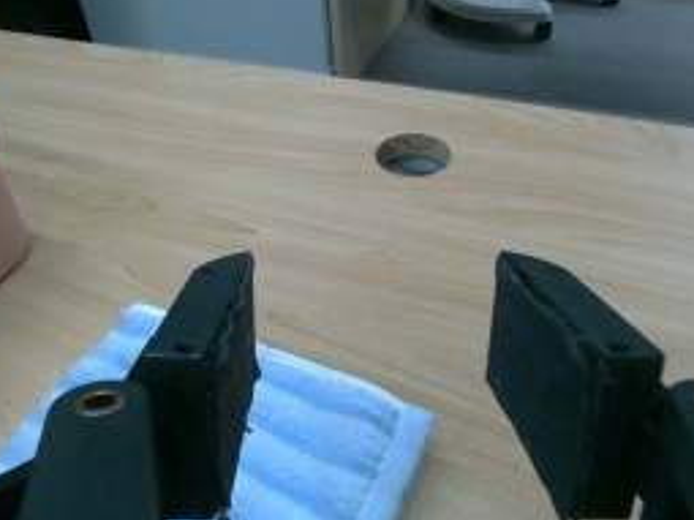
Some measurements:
At what distance from the camera does the towel located at x=322, y=436 appear? No need to be exact.
about 0.23 metres
i need the depth for the spot at pixel x=689, y=36
No need to be exact.
about 1.73 metres
Distance, the towel located at x=322, y=436 to the spot at pixel x=164, y=232? No need to be exact.
about 0.18 metres
Given 0.48 metres, is the spot at pixel x=164, y=232 nearer the camera than that? Return a boolean.
true
The spot at pixel x=189, y=194 or the spot at pixel x=123, y=317: which one is nearer the camera?
the spot at pixel x=123, y=317
What's the depth to the spot at pixel x=268, y=387? No need to be exact.
about 0.24 metres
